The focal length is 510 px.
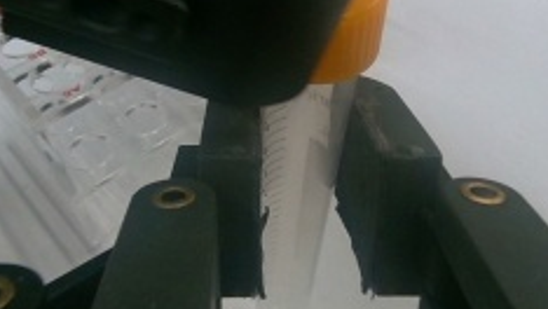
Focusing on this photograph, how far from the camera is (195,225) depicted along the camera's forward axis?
6.6cm

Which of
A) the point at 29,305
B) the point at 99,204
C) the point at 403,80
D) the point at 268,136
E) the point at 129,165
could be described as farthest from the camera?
the point at 403,80

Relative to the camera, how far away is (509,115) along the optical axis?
0.239m

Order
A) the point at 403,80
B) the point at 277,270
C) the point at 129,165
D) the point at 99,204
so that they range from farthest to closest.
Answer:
1. the point at 403,80
2. the point at 99,204
3. the point at 129,165
4. the point at 277,270

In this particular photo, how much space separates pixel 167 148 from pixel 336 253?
7.6cm

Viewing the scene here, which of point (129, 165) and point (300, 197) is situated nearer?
point (300, 197)

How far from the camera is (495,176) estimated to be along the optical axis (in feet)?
0.711

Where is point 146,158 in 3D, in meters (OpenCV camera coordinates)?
(-0.048, 0.001, 0.192)

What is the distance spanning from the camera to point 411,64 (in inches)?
10.38

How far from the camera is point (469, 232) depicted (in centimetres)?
6.5

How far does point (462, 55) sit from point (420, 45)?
0.022 metres

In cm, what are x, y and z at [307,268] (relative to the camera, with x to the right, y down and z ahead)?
(0.7, 2.4, 11.2)

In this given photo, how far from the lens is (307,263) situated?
0.362 ft

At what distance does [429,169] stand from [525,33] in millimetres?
241

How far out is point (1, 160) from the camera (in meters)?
0.225

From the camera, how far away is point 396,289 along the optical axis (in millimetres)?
85

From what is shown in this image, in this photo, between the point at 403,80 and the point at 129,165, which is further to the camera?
the point at 403,80

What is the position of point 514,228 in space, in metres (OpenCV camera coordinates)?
(0.031, 0.009, 0.066)

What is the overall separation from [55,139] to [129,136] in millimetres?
40

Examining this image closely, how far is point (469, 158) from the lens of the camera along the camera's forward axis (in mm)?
223

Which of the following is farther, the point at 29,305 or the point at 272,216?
the point at 272,216
